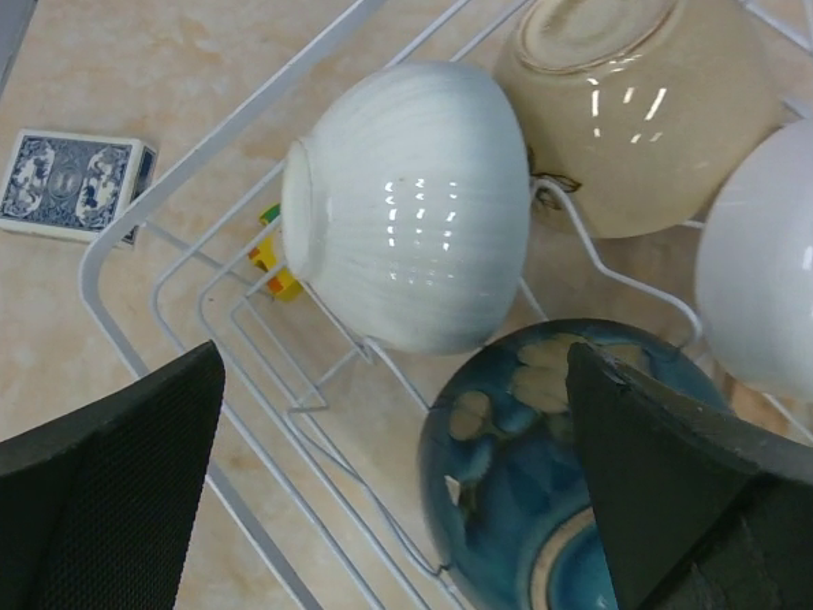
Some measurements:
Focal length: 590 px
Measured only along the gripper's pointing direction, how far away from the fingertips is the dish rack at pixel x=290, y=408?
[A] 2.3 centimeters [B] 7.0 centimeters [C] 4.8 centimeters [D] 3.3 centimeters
B
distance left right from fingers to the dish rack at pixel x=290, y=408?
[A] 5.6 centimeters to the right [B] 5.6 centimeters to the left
B
